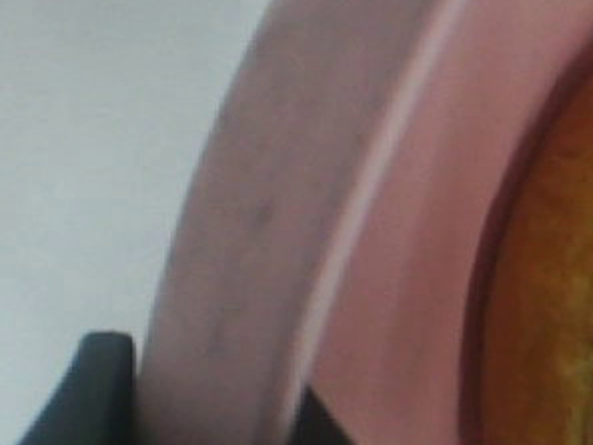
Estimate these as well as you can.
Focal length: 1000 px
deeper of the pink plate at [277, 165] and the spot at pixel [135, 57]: the spot at pixel [135, 57]
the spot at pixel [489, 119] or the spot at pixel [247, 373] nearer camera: the spot at pixel [247, 373]
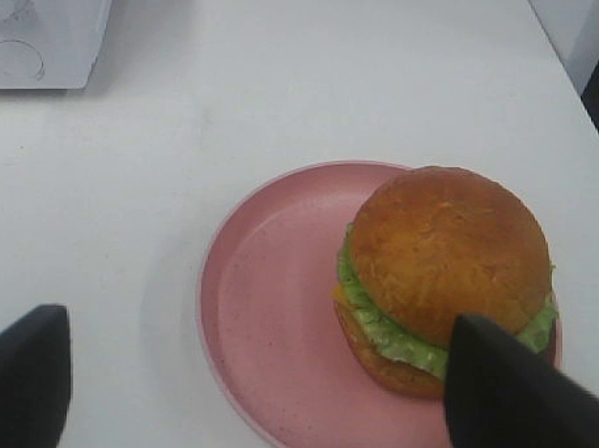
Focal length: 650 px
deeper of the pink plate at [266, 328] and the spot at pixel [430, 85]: the spot at pixel [430, 85]
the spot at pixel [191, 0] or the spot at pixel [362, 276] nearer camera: the spot at pixel [362, 276]
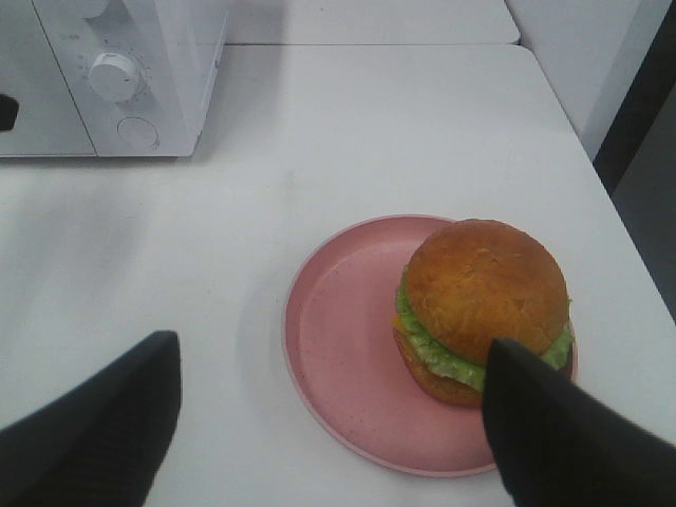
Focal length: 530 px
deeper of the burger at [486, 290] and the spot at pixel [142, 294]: the spot at pixel [142, 294]
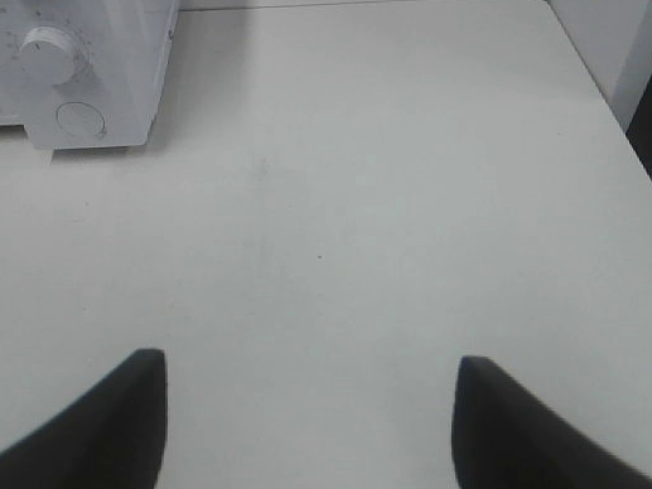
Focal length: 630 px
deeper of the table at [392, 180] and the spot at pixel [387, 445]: the table at [392, 180]
